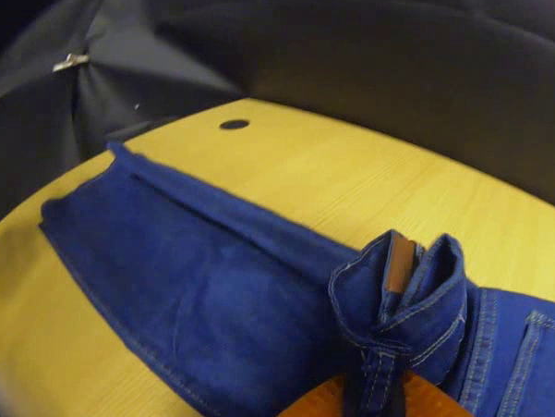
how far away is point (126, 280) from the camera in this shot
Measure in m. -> 0.234 metres.
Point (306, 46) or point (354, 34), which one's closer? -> Point (354, 34).
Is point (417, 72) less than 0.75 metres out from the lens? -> Yep.
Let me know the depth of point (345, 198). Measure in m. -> 0.310 metres.
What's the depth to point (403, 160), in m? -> 0.369 metres.
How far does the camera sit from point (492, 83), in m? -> 0.251 metres.
